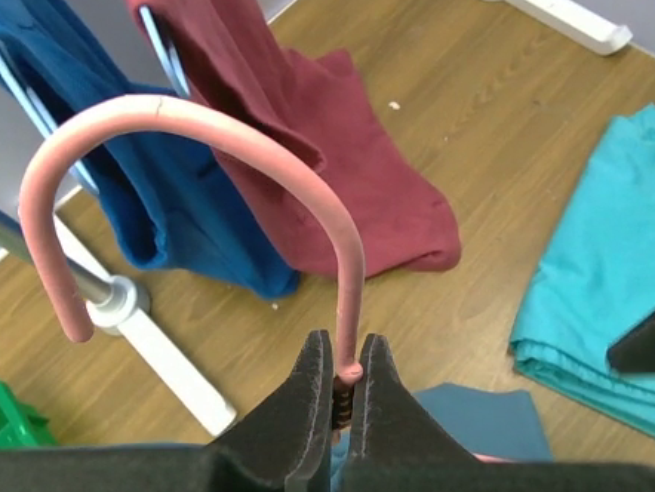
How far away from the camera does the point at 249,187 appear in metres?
0.42

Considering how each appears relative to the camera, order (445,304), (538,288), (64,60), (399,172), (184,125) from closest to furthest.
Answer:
(184,125), (64,60), (538,288), (445,304), (399,172)

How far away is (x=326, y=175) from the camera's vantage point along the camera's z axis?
24.75 inches

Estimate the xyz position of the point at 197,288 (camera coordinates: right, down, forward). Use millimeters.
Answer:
(-136, 45, 627)

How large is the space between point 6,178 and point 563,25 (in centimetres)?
64.6

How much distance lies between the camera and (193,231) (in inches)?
19.53

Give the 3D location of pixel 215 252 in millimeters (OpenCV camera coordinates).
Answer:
(-99, 6, 530)

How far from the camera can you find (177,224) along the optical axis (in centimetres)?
46.9

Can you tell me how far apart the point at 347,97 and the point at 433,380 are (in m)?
0.33

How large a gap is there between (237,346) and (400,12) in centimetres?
45.2

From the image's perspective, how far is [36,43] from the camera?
0.30m

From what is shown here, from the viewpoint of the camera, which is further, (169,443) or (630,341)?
(169,443)

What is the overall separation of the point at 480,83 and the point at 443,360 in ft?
1.06

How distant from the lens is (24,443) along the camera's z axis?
0.53 m

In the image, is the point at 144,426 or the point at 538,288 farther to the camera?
the point at 144,426

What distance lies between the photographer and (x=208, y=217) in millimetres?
469

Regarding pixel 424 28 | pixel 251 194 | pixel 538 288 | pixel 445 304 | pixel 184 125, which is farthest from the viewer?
pixel 424 28

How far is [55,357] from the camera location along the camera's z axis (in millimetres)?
633

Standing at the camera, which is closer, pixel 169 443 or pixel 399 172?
pixel 169 443

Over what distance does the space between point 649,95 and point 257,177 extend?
446 millimetres

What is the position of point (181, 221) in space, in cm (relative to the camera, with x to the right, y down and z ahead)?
(-11.4, -1.9, 47.2)

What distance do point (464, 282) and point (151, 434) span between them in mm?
339

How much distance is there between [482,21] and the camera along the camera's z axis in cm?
69.1
